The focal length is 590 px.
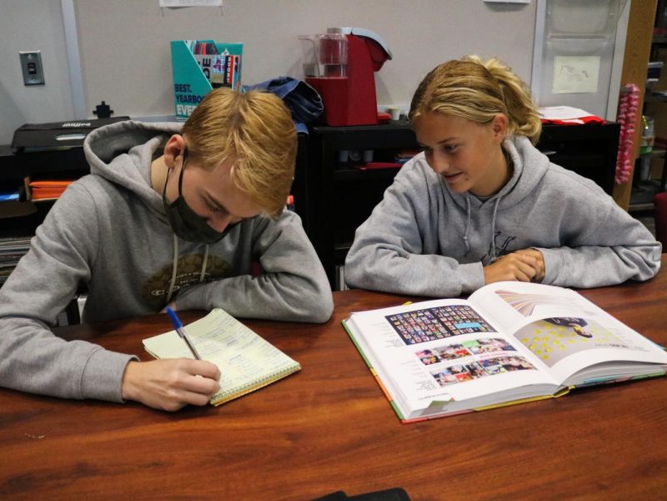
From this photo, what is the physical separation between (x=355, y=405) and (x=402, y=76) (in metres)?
2.02

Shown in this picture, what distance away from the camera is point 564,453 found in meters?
0.75

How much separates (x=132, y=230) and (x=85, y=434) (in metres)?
0.47

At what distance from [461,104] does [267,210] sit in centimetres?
50

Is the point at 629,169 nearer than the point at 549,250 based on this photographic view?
No

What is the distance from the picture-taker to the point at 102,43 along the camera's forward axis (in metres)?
2.19

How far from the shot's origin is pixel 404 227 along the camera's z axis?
4.56 feet

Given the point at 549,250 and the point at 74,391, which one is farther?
the point at 549,250

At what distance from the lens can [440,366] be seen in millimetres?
909

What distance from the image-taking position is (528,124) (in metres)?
1.38

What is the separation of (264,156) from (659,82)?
453cm

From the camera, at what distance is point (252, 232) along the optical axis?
1.25 m

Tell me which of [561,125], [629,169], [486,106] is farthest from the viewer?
[629,169]

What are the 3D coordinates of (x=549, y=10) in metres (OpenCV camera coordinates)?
(0.99, -1.10, 2.72)

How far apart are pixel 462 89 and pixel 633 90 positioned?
2.25 m

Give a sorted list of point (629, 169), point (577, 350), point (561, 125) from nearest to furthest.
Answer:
point (577, 350)
point (561, 125)
point (629, 169)

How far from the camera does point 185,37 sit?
227 centimetres

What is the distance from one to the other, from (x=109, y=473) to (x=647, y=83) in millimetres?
4028

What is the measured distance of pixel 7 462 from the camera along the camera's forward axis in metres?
0.73

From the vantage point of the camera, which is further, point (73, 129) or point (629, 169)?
point (629, 169)

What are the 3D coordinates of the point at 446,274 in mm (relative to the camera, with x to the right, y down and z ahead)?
(235, 49, 1233)

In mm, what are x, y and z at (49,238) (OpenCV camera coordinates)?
(-485, -21, 1006)

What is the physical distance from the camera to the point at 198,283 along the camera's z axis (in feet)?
4.01
